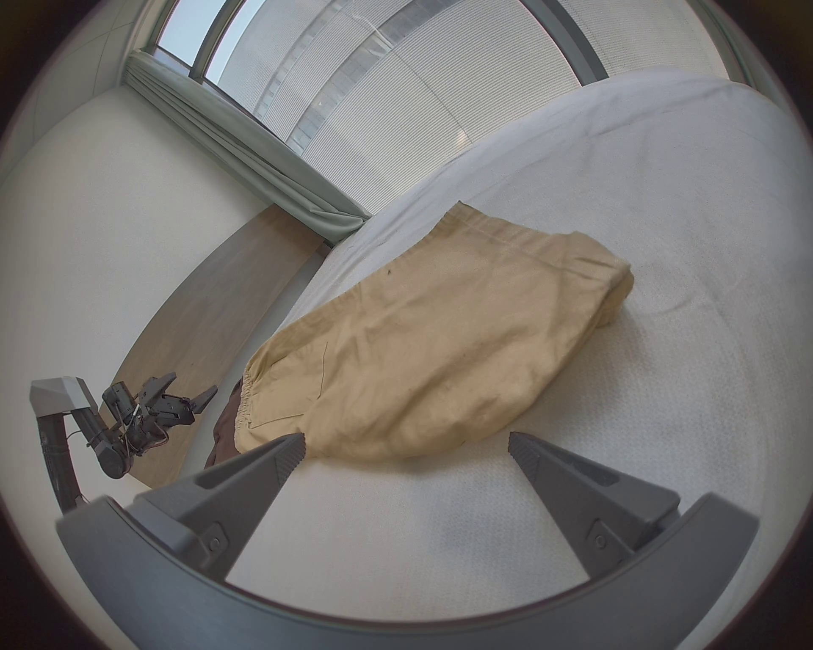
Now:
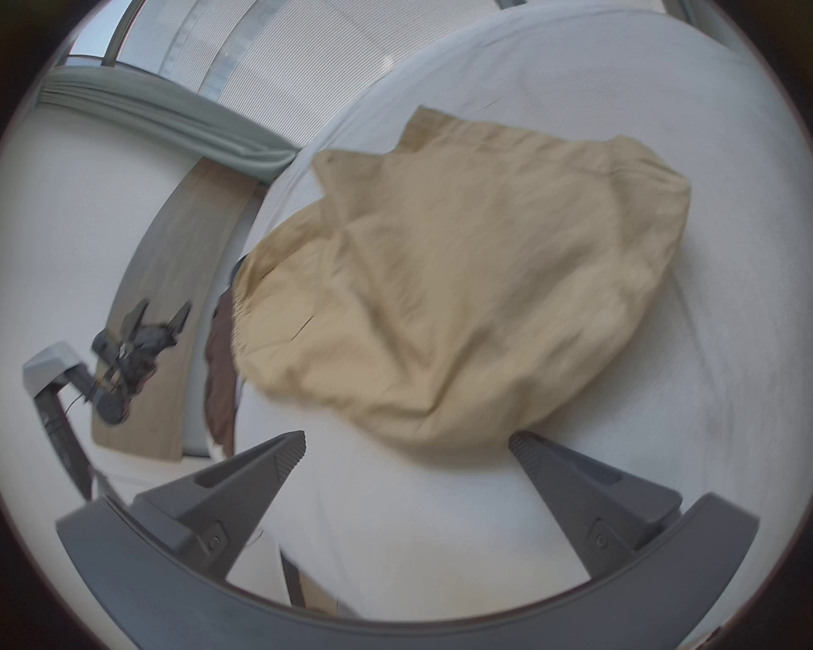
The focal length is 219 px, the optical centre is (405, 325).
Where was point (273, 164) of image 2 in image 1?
[340, 228]
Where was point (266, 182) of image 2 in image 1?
[330, 242]
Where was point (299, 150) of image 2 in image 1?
[367, 218]
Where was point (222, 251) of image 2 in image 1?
[270, 303]
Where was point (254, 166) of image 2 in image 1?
[321, 225]
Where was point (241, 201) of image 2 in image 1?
[302, 256]
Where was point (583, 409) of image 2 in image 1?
moved
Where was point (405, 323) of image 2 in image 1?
moved
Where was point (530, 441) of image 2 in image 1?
on the gripper
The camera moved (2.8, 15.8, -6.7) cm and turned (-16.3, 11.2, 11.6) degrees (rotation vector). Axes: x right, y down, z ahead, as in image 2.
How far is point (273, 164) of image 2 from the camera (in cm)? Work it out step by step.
Match in image 1: (340, 228)
Lens distortion: too large to triangulate
Estimated depth ≈ 90.0 cm
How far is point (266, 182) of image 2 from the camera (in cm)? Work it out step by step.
Match in image 1: (330, 242)
Lens distortion: too large to triangulate
Estimated depth ≈ 101.9 cm
